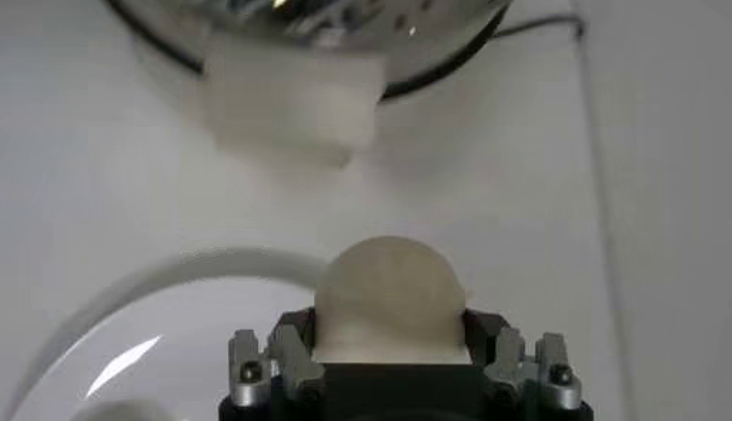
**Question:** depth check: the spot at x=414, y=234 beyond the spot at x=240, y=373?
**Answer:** Yes.

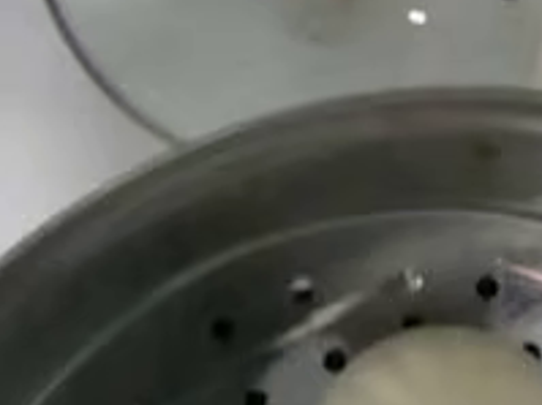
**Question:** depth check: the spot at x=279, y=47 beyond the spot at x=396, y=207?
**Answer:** Yes.

